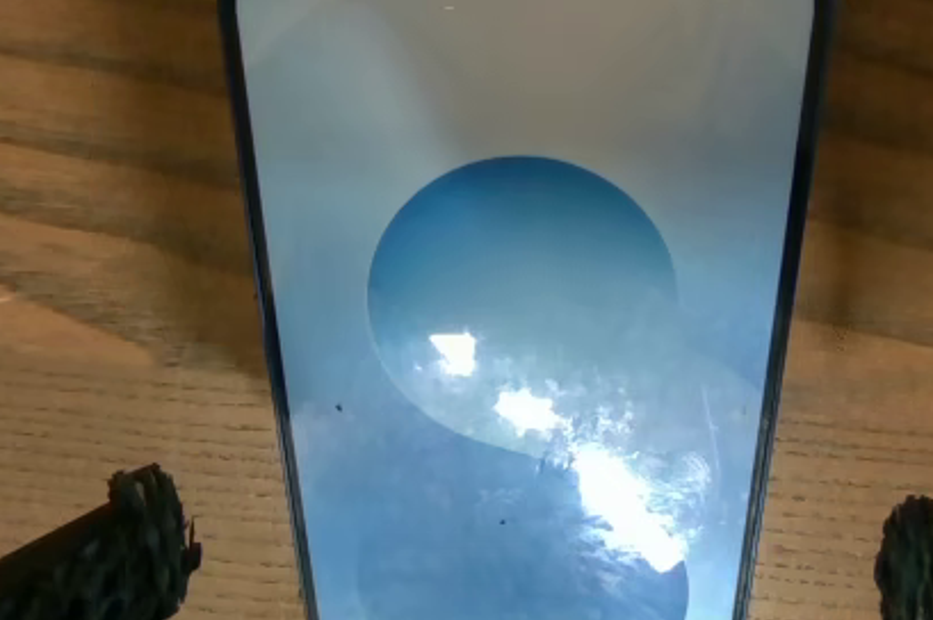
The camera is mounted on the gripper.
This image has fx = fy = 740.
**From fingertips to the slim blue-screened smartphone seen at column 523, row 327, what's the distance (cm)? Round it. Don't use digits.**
three centimetres

